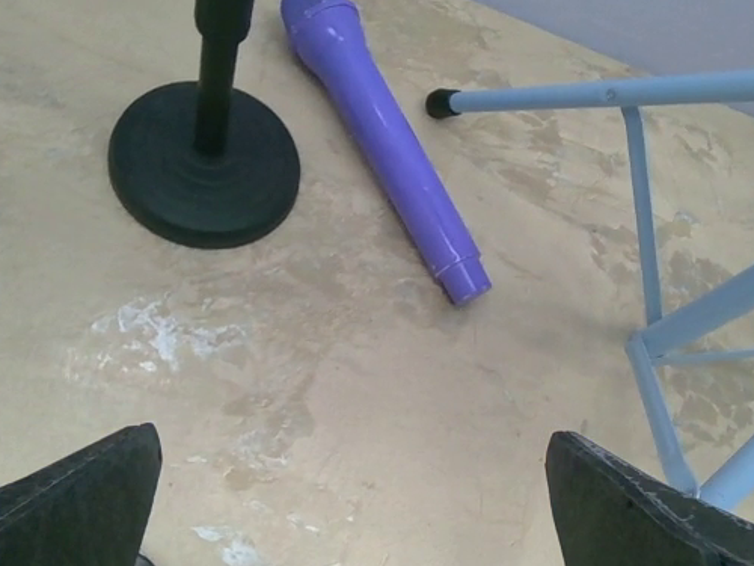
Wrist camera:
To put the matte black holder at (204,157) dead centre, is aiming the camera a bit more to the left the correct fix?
yes

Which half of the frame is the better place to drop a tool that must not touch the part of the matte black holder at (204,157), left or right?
right

